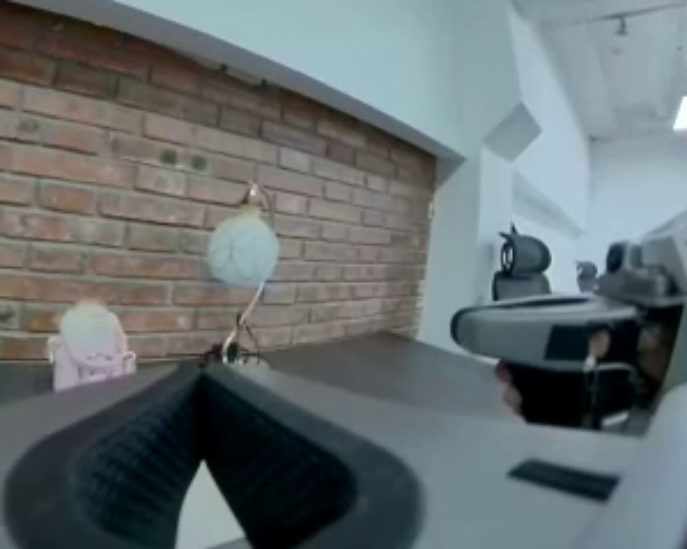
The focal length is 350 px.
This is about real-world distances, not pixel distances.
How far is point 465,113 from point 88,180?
139.1 cm

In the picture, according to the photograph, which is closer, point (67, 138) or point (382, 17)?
point (67, 138)

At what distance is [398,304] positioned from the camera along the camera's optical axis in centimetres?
138.1

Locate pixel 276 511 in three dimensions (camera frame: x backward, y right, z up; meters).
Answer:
(-0.079, -0.011, -0.057)

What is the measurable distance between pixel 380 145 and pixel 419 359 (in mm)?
675

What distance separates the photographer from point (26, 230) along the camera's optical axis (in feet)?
1.393

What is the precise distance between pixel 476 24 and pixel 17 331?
72.48 inches

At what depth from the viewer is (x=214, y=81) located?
65.5 cm

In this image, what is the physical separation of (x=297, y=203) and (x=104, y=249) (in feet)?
1.666

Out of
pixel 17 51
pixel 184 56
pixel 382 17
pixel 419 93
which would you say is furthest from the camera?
pixel 419 93

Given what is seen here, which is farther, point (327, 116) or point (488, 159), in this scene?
point (488, 159)

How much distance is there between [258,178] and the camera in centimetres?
79.4

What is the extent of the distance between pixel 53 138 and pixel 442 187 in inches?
54.59

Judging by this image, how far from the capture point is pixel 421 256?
4.796ft

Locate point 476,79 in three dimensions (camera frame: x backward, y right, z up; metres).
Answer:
(-1.328, 0.587, 0.741)

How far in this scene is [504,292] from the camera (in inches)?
53.57

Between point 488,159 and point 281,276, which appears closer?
point 281,276

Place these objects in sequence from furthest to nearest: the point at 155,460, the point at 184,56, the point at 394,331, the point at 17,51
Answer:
the point at 394,331 → the point at 184,56 → the point at 17,51 → the point at 155,460

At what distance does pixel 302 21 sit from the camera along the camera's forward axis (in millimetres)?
653

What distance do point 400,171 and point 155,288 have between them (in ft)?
3.131

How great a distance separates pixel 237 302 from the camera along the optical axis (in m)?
0.813

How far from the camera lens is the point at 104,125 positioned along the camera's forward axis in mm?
492

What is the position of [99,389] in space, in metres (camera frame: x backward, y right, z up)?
(-0.077, -0.060, -0.034)
